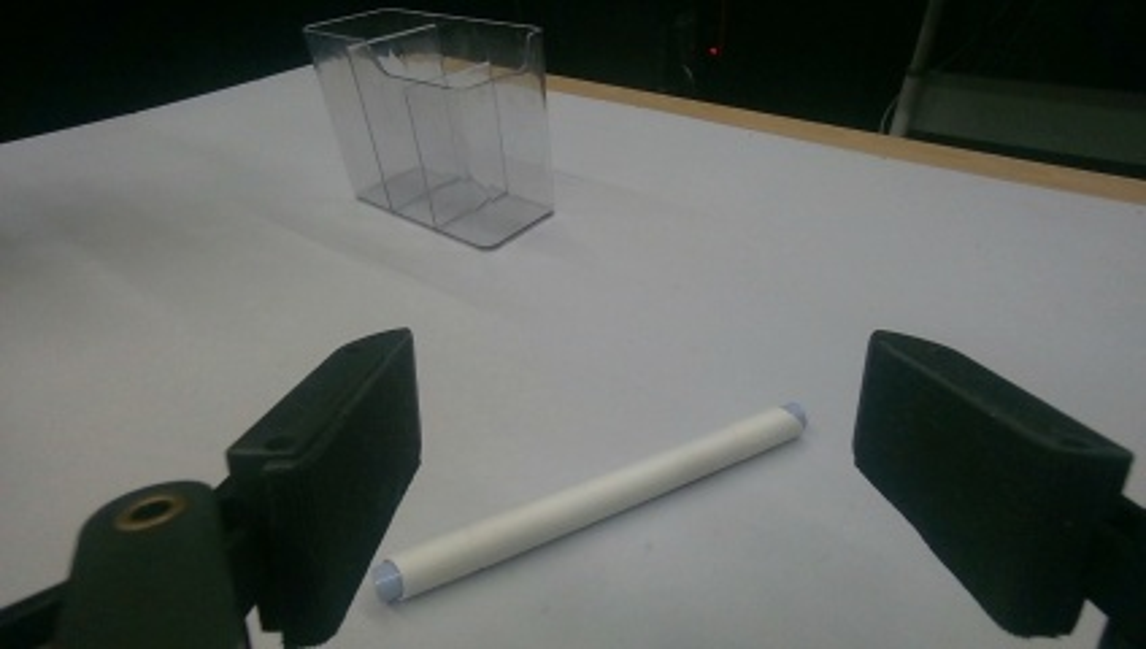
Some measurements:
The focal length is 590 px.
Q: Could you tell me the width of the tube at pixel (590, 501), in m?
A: 0.013 meters
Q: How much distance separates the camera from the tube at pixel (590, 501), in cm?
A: 17.8 centimeters
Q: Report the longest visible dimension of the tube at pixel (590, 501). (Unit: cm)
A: 14.3 centimeters
